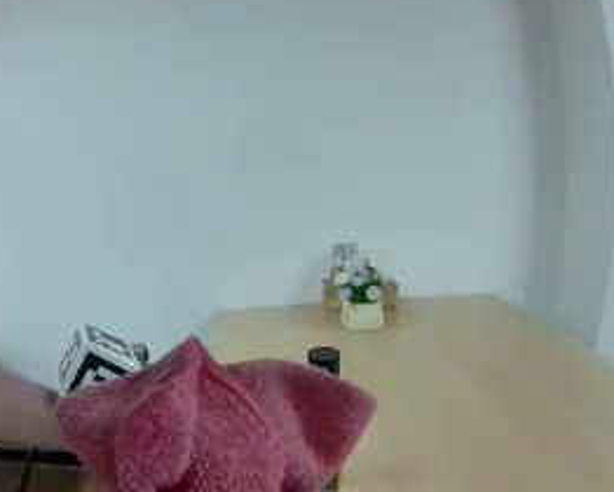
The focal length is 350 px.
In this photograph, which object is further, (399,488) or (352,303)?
(352,303)

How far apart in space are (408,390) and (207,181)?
85.0cm

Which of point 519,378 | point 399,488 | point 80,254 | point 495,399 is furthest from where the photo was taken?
point 80,254

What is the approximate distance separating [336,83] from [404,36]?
27.9 centimetres

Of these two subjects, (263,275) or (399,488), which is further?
(263,275)

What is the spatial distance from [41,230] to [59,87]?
51.2 cm

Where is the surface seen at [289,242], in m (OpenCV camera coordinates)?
(-0.056, -0.012, 1.186)

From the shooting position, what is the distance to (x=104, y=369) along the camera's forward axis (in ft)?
0.916

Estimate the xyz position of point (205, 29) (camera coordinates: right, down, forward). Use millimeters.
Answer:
(-283, -701, 1065)

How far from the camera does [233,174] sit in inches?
44.69

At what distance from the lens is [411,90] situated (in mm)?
1167

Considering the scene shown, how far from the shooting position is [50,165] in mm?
1045

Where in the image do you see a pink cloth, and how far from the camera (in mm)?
[209,448], 77 mm

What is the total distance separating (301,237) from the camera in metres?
1.189

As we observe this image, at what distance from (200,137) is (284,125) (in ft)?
0.867

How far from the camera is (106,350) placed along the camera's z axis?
0.288 m

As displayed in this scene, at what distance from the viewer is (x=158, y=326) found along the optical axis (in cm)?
116.4

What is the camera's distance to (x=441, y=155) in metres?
1.205
